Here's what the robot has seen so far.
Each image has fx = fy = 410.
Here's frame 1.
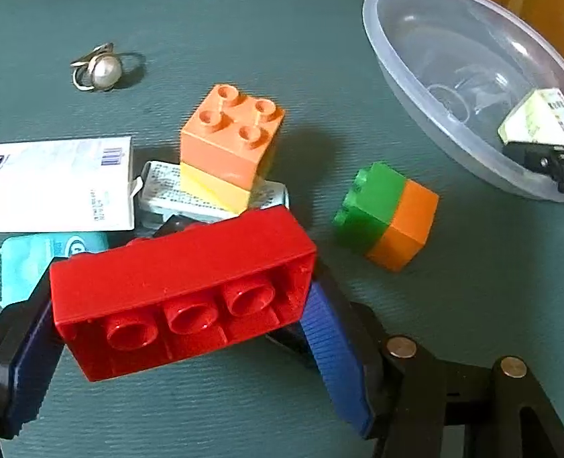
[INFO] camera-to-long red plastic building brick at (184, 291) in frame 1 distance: 8.9 centimeters
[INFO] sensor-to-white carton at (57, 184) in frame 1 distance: 14.9 centimeters
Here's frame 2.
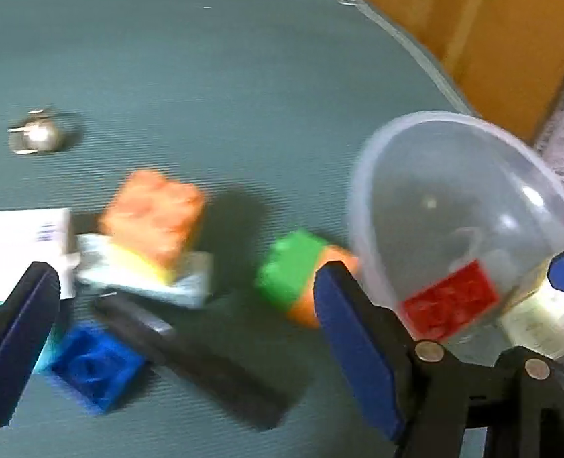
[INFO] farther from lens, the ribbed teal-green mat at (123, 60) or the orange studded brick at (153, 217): The ribbed teal-green mat
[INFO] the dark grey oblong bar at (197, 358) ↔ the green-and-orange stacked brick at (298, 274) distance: 6.3 centimeters
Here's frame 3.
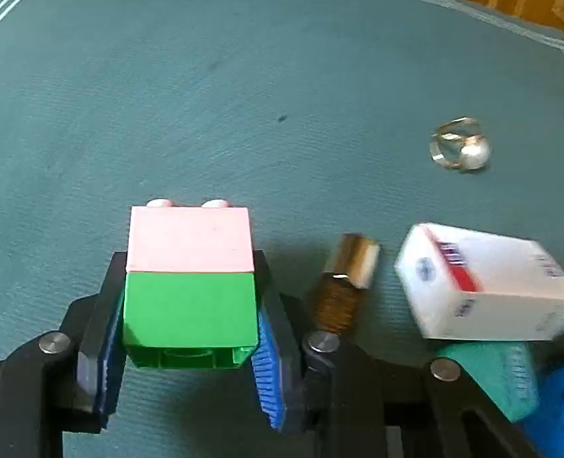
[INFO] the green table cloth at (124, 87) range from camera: 20.7 centimeters
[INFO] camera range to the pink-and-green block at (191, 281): 9.6 centimeters
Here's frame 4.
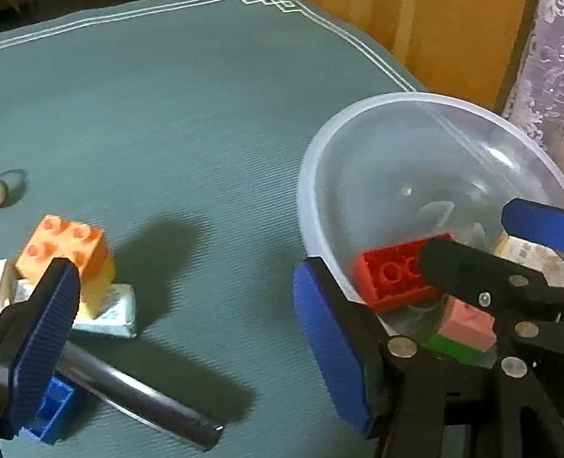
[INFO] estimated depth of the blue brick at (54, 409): 15.9 centimeters
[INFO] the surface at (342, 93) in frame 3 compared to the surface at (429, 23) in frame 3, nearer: The surface at (342, 93) in frame 3
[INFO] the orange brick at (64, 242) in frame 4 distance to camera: 16.5 centimeters
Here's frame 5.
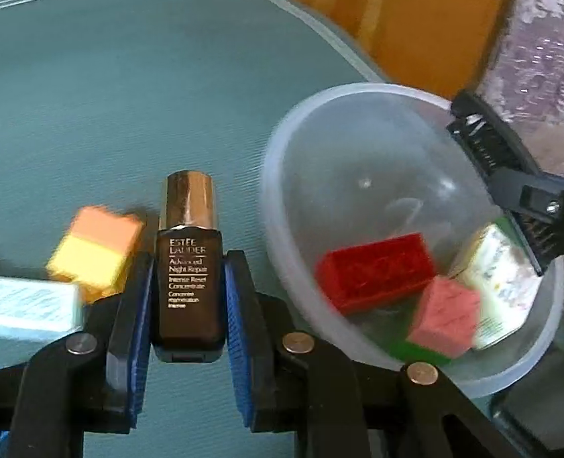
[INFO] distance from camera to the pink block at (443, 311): 19.6 centimeters
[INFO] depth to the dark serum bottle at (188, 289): 11.0 centimeters
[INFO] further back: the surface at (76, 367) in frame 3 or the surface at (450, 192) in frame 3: The surface at (450, 192) in frame 3
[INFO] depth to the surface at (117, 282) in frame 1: 8.8 centimeters
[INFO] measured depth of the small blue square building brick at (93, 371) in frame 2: 15.9 centimeters
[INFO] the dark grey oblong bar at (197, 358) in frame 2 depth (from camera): 17.1 centimeters
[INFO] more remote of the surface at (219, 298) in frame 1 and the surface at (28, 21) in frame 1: The surface at (28, 21) in frame 1
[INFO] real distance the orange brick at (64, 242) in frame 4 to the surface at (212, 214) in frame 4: 11.6 centimeters
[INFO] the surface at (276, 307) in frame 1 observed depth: 10.9 centimeters
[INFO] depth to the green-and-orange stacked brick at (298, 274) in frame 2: 20.3 centimeters
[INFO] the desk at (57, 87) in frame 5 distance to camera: 27.6 centimeters
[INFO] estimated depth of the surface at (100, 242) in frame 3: 15.5 centimeters
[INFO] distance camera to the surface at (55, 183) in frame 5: 22.7 centimeters
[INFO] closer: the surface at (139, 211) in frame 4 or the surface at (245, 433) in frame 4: The surface at (245, 433) in frame 4
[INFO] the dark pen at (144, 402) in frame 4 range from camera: 16.5 centimeters
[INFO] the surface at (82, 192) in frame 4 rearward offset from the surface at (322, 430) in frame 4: 6.8 centimeters
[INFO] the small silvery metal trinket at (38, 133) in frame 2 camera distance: 21.7 centimeters
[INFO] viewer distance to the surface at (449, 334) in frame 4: 20.5 centimeters
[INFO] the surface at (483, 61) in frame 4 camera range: 37.2 centimeters
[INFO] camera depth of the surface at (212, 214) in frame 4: 26.7 centimeters
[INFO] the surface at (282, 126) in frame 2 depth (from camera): 30.6 centimeters
